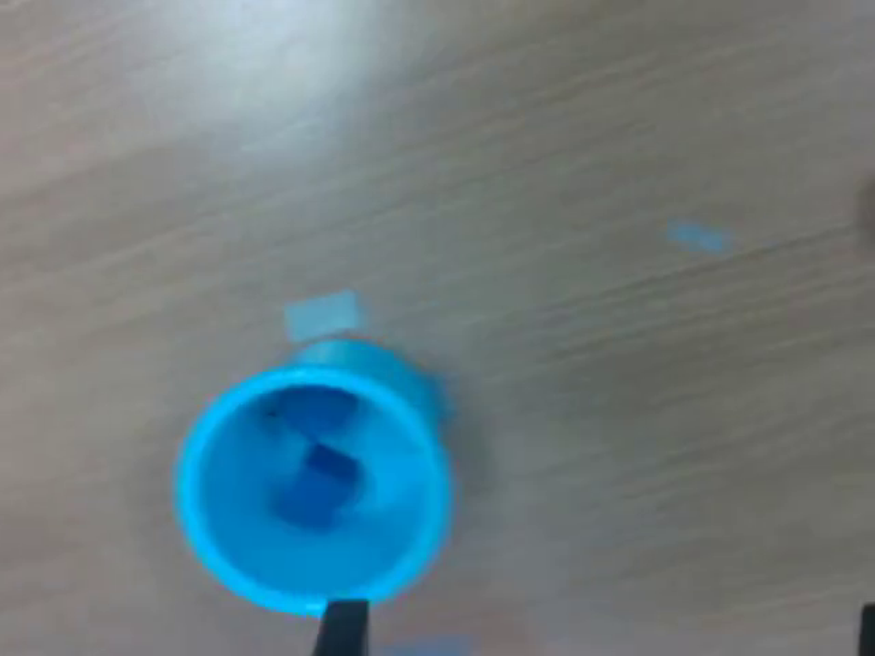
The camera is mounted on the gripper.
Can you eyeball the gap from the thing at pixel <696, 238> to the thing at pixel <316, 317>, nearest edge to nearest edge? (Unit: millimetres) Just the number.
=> 134
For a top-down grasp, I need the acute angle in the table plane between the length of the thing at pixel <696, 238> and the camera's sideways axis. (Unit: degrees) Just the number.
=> 14
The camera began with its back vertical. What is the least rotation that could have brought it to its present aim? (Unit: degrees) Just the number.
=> 74
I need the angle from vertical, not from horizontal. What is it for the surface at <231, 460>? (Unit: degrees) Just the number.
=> 8
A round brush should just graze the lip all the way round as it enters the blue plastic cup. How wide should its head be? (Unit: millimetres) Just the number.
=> 93
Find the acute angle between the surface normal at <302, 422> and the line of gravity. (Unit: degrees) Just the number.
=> 2
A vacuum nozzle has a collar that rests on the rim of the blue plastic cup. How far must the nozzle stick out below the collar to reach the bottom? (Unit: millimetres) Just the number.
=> 70
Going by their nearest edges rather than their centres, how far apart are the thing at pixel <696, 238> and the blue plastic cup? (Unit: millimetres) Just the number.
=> 115
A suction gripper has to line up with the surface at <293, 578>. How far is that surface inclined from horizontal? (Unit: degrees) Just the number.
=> 89
